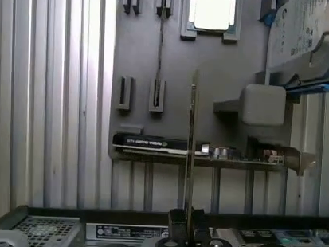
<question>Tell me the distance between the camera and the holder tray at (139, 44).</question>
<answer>The holder tray at (139, 44) appears at a camera distance of 353 millimetres.</answer>
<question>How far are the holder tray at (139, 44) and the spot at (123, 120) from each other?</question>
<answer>The distance separating the holder tray at (139, 44) and the spot at (123, 120) is roughly 88 millimetres.</answer>
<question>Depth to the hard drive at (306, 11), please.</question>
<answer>From where the picture was taken, the hard drive at (306, 11) is about 264 millimetres away.</answer>
